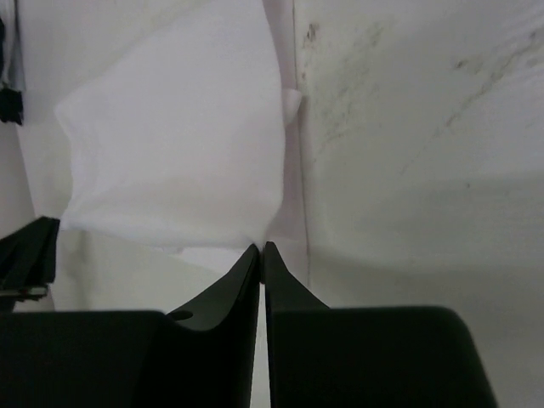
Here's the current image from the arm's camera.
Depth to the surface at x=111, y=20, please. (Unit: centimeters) approx. 28.8 cm
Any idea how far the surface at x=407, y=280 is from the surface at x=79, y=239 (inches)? approx. 18.5 in
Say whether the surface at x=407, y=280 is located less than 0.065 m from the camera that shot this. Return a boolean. false
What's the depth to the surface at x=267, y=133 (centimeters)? approx. 17.5 cm
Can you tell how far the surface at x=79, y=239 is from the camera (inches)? approx. 18.5 in
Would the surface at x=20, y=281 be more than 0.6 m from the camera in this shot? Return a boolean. false
